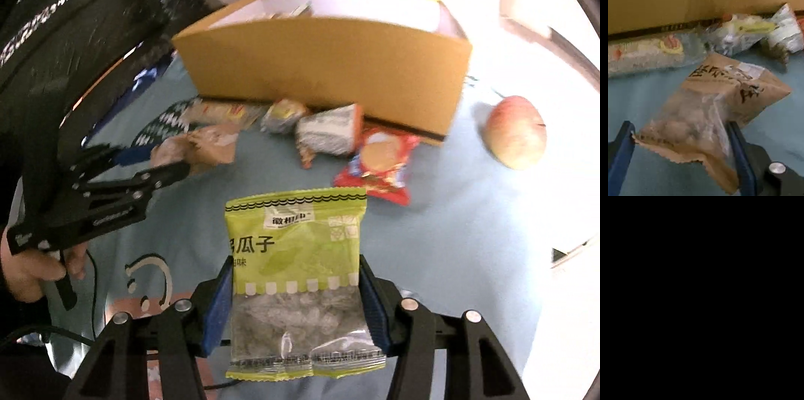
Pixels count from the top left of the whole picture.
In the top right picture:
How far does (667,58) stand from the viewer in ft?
0.587

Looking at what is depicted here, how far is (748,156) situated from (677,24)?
0.156 meters

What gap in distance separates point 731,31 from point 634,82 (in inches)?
3.77

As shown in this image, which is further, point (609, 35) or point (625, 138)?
point (609, 35)

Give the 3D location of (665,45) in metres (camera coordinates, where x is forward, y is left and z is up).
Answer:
(0.181, 0.034, 0.044)

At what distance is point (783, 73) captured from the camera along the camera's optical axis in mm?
207

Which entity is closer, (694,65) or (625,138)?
(625,138)

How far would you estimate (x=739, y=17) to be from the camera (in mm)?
189

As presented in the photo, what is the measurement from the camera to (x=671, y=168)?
0.502 ft

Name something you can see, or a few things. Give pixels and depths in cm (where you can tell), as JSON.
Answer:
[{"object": "brown paper snack bag", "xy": [715, 103], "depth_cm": 11.0}, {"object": "long clear packet", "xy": [629, 57]}, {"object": "white-green packet", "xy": [783, 31], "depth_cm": 18.5}, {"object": "silvery packet", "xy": [733, 35], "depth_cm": 18.6}]

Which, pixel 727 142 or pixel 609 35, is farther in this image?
pixel 609 35

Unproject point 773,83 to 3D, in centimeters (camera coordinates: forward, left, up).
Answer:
(12.6, -4.0, 0.8)

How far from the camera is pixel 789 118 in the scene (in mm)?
183

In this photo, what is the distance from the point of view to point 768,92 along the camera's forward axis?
0.403 ft

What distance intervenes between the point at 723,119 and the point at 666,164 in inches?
2.64

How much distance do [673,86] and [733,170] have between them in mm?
105

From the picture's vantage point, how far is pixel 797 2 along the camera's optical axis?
0.222 metres

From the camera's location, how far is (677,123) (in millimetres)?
106
